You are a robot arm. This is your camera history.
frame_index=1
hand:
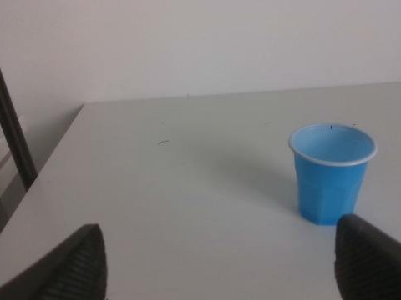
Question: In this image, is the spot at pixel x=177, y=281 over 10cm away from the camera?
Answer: yes

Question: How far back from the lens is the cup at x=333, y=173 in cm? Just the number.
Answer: 31.6

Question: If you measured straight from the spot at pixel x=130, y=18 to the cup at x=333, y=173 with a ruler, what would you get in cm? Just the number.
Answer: 42.0

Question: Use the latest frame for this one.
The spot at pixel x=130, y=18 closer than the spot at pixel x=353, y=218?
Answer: no

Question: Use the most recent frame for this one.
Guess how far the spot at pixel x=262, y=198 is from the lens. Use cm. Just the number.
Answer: 39.7

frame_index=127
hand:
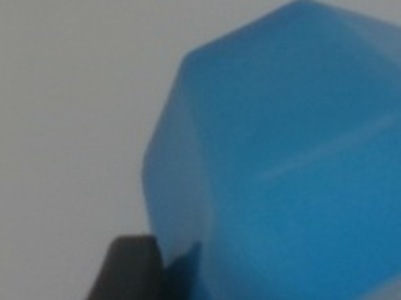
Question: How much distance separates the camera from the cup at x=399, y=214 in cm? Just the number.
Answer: 16.3

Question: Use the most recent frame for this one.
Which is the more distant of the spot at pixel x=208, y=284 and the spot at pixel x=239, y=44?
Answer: spot at pixel x=239, y=44

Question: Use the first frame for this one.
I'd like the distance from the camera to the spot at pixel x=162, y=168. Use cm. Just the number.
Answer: 46.6

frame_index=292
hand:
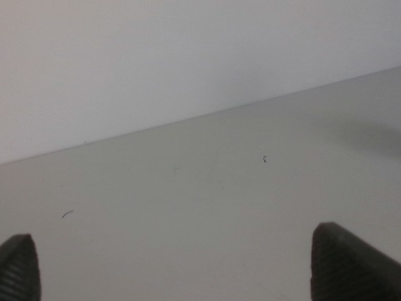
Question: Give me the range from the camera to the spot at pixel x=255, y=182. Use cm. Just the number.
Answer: 55.6

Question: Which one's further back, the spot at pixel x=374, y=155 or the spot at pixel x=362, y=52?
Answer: spot at pixel x=362, y=52

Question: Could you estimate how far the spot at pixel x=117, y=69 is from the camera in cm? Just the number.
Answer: 62.5

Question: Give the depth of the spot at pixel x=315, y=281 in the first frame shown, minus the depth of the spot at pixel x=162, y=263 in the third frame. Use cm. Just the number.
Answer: -16.2

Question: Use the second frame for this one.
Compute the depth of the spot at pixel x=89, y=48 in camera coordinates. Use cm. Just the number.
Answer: 19.4

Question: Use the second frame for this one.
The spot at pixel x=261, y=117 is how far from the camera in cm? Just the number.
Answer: 17.0

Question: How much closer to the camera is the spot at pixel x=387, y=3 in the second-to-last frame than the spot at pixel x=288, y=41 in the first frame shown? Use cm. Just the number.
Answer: 40.9

